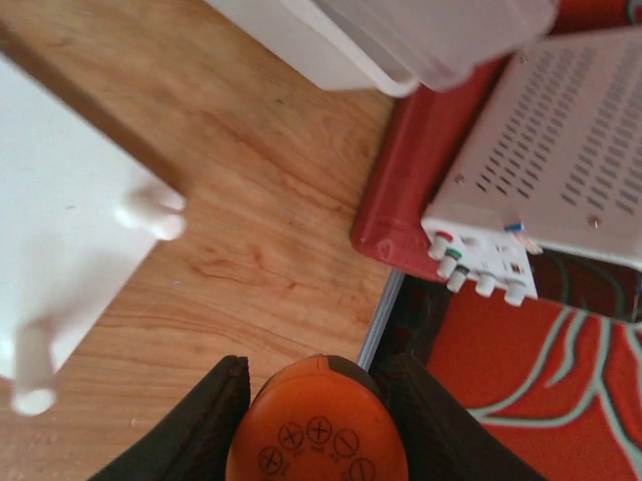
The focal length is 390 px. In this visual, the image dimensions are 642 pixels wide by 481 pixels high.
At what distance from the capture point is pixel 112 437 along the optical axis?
235 millimetres

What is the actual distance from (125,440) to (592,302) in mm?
316

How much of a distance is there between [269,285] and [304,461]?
0.224m

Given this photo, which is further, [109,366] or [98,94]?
[109,366]

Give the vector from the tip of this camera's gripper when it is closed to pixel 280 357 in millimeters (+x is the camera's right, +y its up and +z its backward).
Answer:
(-30, -59, -207)

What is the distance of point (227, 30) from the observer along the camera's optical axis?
0.761ft

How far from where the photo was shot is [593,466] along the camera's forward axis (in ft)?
0.952

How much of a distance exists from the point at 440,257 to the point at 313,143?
0.133 m

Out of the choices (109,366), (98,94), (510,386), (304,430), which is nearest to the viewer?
(304,430)

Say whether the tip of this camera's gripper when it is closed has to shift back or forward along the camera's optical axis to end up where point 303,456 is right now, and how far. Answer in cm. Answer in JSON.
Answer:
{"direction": "back", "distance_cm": 3.2}

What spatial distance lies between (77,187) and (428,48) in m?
0.188

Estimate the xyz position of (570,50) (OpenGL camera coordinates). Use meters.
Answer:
(0.198, 0.147, -0.301)

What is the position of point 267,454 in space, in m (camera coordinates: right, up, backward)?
(-0.008, -0.036, -0.064)

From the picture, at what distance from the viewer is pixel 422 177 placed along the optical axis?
11.79 inches

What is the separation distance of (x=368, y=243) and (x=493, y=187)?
9.6 centimetres

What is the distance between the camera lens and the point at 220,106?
0.238 metres

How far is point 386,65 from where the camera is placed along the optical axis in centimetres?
21.7

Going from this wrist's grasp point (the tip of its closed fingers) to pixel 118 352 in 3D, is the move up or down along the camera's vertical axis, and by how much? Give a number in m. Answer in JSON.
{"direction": "down", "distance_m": 0.034}

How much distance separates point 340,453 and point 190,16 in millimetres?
235

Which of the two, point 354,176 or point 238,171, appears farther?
point 354,176

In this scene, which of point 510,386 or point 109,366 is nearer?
point 109,366

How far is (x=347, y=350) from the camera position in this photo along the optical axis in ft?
1.142

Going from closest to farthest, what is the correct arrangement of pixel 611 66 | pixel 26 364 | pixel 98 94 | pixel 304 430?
pixel 304 430, pixel 26 364, pixel 98 94, pixel 611 66

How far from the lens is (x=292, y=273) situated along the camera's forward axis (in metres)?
0.295

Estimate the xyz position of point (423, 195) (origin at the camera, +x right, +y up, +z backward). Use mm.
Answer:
(83, 33, -304)

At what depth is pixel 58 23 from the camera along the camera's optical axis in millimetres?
184

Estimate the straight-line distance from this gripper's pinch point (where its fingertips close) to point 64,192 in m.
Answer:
0.161
